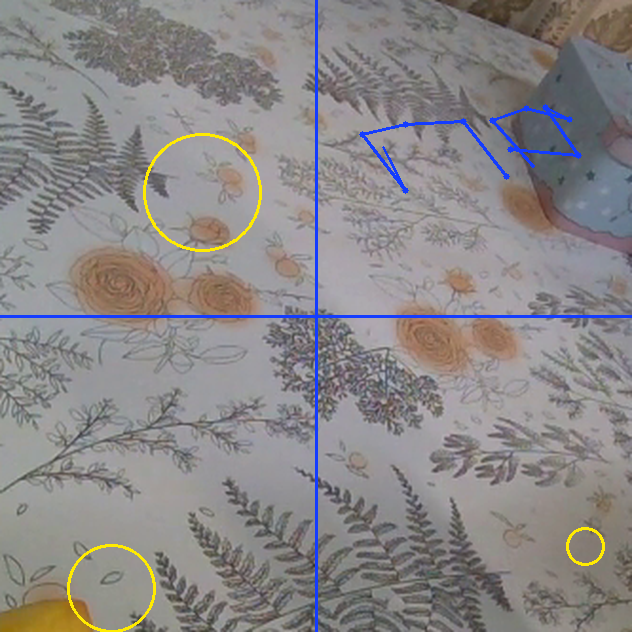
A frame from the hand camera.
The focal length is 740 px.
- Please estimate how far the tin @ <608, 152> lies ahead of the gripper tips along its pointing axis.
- 39.1 cm
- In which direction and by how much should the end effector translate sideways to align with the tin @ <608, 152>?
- Right: 15.0 cm
